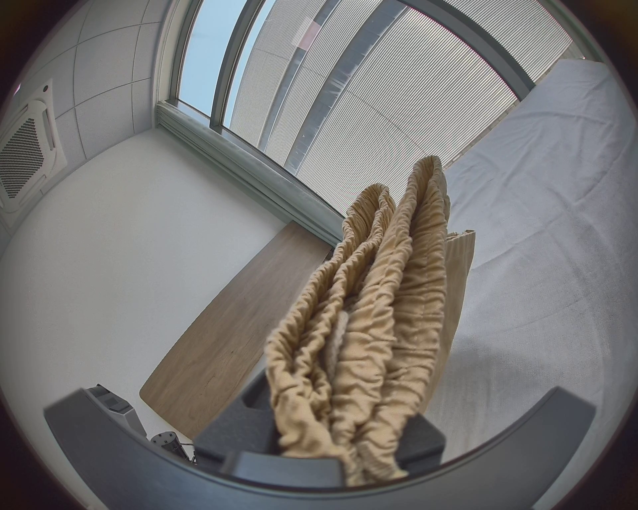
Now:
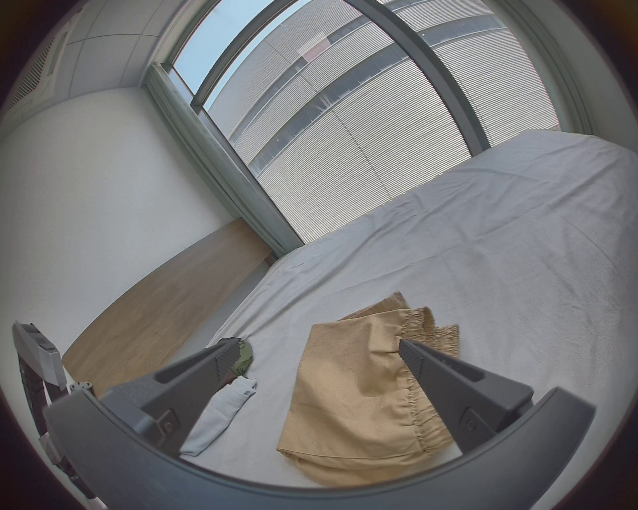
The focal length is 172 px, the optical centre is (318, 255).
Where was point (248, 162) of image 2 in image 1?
[283, 165]
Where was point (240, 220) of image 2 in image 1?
[293, 224]
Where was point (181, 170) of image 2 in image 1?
[222, 191]
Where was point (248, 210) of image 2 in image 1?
[298, 212]
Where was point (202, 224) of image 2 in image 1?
[257, 236]
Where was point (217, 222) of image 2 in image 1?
[271, 230]
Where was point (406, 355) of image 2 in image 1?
on the gripper
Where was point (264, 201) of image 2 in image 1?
[312, 199]
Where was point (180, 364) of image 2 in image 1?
on the gripper
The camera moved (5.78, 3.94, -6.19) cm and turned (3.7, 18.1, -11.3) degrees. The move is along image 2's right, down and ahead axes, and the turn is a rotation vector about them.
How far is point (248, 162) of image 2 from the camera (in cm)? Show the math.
Same point in image 1: (283, 165)
Lens distortion: too large to triangulate
Depth ≈ 122.0 cm
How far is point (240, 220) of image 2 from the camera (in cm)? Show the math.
Same point in image 1: (293, 224)
Lens distortion: small
Without the rotation = (293, 224) rotated by (-3.7, -18.1, 11.3) degrees = (240, 223)
Parallax in y = 223 - 220 = 3 px, too small to triangulate
Depth ≈ 129.8 cm
